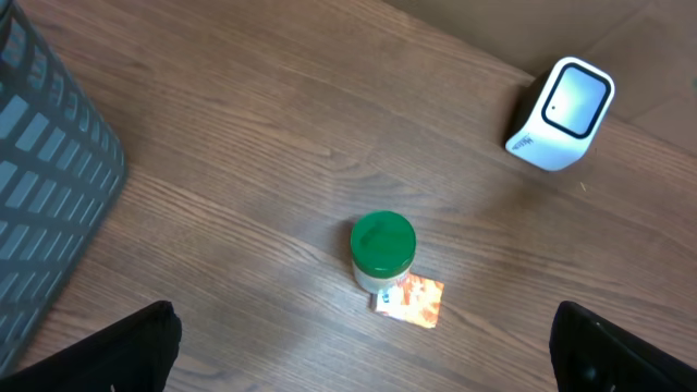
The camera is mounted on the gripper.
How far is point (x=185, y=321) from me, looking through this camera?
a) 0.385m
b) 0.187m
a) 0.385m
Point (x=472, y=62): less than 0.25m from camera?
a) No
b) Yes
a) No
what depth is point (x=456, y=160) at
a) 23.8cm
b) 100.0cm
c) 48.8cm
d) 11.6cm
c) 48.8cm
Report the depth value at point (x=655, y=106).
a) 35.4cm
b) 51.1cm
b) 51.1cm
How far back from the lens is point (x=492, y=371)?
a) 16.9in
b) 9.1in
a) 16.9in
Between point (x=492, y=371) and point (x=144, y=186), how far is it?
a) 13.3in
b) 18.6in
b) 18.6in
